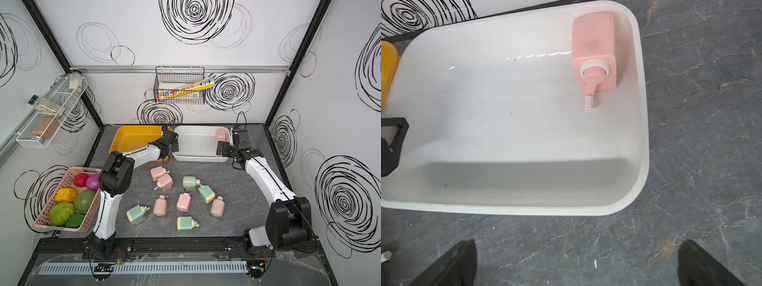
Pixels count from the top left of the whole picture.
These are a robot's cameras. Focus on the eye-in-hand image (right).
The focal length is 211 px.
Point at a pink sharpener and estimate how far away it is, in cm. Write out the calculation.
Position in the image: (594, 54)
Edge pixels: (572, 62), (615, 61)
Apparent size = sqrt((615 - 572)^2 + (62 - 61)^2) = 43 px
Real size ≈ 5.1 cm
Depth = focal length * real size / apparent size = 211 * 5.1 / 43 = 25.0 cm
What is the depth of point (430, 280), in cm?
6.9
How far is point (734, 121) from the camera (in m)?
0.27
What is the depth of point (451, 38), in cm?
33.8
